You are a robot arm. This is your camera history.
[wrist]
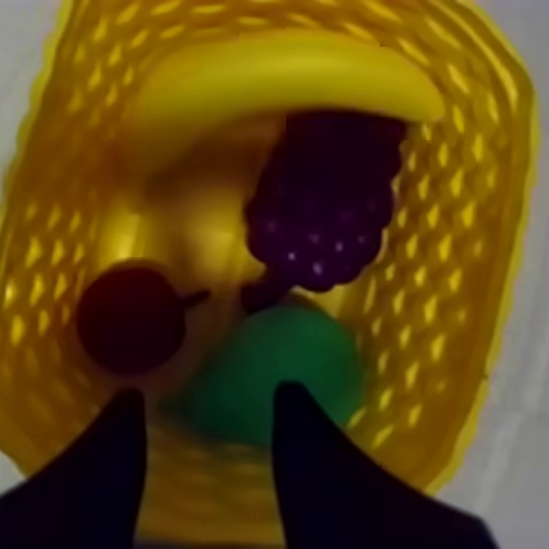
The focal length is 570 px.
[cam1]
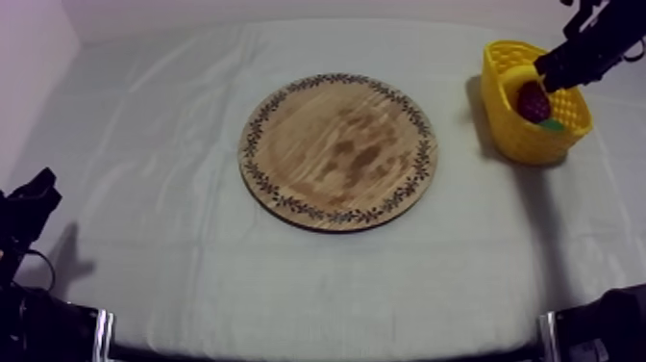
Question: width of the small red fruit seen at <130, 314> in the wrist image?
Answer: 0.051m

